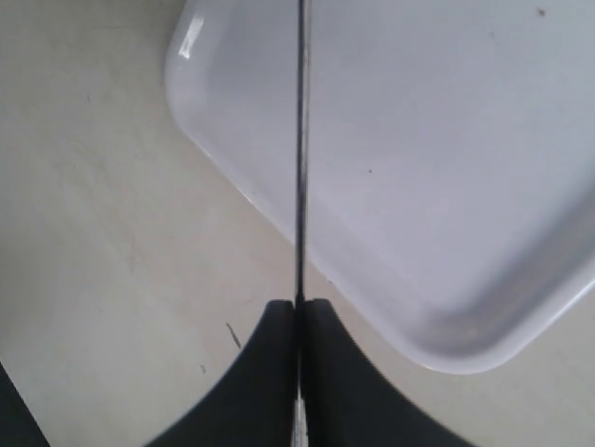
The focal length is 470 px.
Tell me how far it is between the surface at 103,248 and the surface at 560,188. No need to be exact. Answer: around 26 cm
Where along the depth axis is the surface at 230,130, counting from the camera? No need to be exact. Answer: around 22 cm
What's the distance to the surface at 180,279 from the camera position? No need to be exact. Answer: around 26 cm
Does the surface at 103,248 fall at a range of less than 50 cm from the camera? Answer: yes
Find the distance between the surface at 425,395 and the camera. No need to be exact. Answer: around 19 cm
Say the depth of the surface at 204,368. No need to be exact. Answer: around 26 cm
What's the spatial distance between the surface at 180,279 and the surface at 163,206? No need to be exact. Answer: around 4 cm
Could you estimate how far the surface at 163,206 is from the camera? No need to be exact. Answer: around 26 cm
